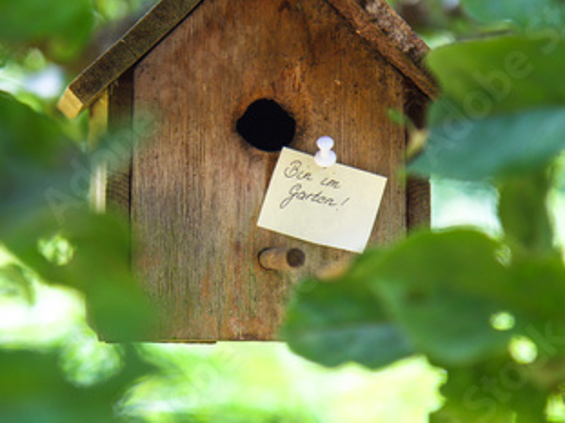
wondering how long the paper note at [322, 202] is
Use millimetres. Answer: 54
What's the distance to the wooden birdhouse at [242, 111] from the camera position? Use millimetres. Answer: 673
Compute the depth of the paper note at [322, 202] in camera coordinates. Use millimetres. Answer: 678
